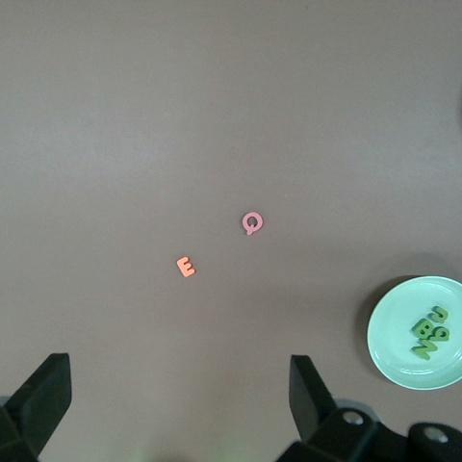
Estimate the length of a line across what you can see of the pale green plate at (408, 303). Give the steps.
Real size ≈ 19.7 cm
Edges: (428, 276), (428, 389)
Size in pixels = 389 - 276 = 113 px
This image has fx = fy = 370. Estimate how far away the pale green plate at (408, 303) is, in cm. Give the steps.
Distance from the camera = focal length * real size / size in pixels = 370 * 19.7 / 113 = 64.5 cm
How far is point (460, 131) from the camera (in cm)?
60.4
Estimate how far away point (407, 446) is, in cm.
9.8
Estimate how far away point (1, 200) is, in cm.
64.6
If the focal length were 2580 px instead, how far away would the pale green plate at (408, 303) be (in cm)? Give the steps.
Distance from the camera = focal length * real size / size in pixels = 2580 * 19.7 / 113 = 449.8 cm
